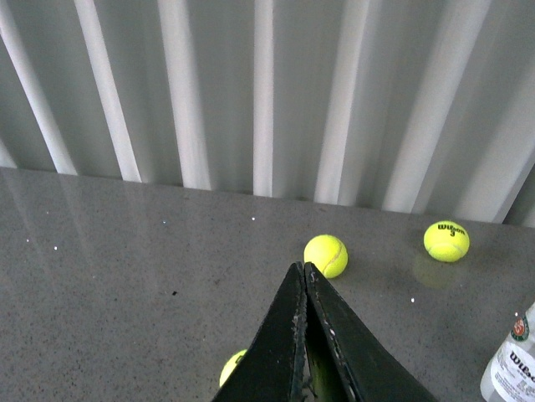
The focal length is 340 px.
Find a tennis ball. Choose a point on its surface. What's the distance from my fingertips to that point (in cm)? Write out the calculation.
Where the fingertips would meet: at (296, 276), depth: about 10.2 cm
Tennis ball: at (326, 251), depth: about 49.8 cm
Ahead = object depth - fingertip depth = 49.8 - 10.2 = 39.6 cm
Right of the fingertips: about 7.9 cm
Down from the fingertips: about 4.7 cm
Straight-line distance = sqrt(ahead^2 + right^2 + down^2) = sqrt(39.6^2 + 7.9^2 + 4.7^2) = 40.7 cm
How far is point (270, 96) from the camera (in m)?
0.586
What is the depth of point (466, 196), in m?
0.665
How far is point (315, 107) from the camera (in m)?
0.605
